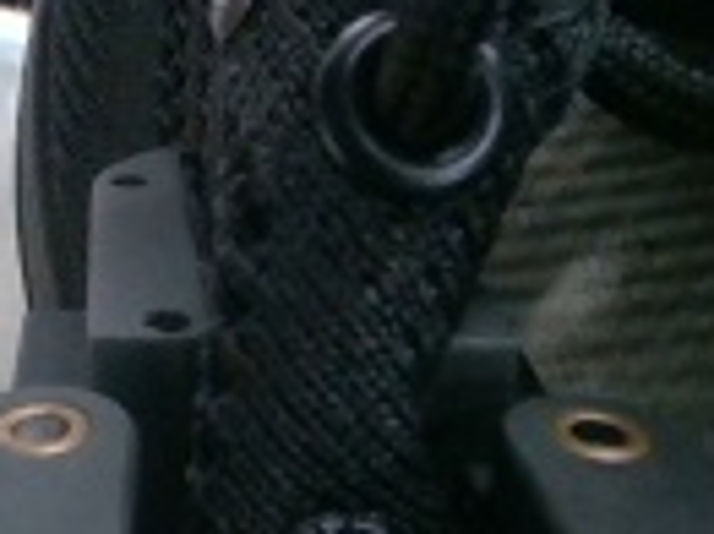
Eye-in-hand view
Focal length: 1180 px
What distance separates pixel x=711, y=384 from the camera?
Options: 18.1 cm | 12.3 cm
12.3 cm
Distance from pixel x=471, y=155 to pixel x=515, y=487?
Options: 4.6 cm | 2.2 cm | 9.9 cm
2.2 cm
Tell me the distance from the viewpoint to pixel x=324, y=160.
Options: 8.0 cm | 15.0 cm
8.0 cm
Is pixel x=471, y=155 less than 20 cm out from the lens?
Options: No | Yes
Yes
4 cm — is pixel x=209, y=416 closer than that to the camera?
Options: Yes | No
No
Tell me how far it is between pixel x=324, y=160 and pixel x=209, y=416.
1.9 cm.
